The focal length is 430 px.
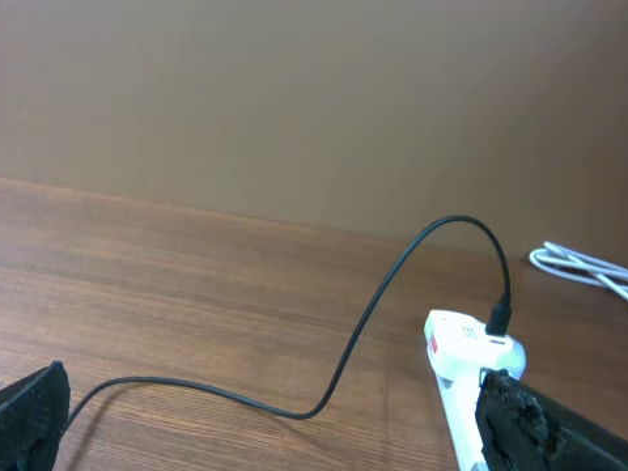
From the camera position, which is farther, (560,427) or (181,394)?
(181,394)

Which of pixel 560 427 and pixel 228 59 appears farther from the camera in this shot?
pixel 228 59

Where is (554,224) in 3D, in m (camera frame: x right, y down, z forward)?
(0.332, -0.015, 0.620)

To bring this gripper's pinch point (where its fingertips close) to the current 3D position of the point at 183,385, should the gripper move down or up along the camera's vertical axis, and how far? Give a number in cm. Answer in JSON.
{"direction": "down", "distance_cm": 8.2}

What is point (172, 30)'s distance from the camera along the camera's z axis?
52.3 centimetres

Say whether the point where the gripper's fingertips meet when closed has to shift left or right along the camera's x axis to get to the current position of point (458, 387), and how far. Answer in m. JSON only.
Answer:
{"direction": "right", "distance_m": 0.119}

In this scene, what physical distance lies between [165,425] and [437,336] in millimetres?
220

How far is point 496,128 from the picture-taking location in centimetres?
56.5

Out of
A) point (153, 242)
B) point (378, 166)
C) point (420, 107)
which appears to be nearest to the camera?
point (153, 242)

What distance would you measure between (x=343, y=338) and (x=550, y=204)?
381 mm

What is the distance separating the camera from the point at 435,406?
1.148ft

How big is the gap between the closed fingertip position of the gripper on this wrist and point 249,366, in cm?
27.2

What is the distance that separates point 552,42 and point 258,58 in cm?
34.9

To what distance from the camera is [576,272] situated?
614 millimetres

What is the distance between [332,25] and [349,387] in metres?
0.414

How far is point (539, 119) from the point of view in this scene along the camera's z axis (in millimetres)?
558

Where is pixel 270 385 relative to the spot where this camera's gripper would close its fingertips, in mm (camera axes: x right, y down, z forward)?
(-26, 85, 243)

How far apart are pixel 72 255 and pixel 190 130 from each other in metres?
0.232

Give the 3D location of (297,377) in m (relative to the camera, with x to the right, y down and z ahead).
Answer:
(-0.014, 0.117, 0.351)

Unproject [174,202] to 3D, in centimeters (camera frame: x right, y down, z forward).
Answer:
(-21.1, -5.0, 62.5)

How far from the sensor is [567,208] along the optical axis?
609 mm

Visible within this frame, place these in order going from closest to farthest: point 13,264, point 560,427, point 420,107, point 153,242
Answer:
1. point 560,427
2. point 13,264
3. point 153,242
4. point 420,107

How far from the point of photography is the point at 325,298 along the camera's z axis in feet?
1.524

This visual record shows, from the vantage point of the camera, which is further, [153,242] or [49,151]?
[49,151]

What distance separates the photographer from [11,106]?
0.569 meters

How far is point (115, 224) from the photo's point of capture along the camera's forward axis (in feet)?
1.763

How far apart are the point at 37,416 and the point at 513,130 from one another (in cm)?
60.1
